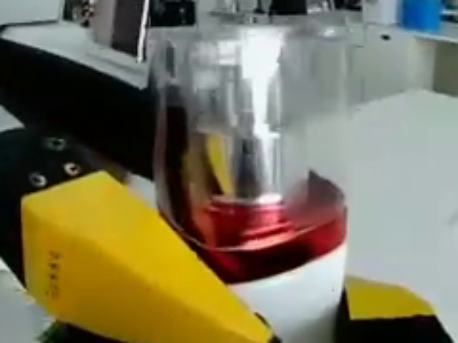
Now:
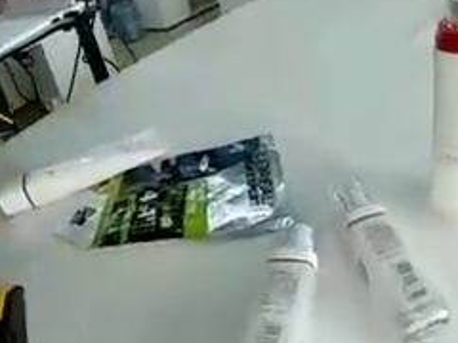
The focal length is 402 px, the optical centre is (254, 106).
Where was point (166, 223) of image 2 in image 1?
out of view
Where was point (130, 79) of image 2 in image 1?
hidden
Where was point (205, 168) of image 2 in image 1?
hidden
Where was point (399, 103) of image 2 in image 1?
hidden
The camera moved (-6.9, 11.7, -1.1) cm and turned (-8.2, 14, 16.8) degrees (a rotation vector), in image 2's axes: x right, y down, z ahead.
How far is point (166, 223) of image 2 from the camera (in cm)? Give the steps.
Same point in image 1: out of view, so can't triangulate
Estimated depth ≈ 29.6 cm
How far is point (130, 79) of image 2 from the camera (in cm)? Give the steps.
Same point in image 1: hidden, so can't triangulate
Estimated depth ≈ 62.7 cm
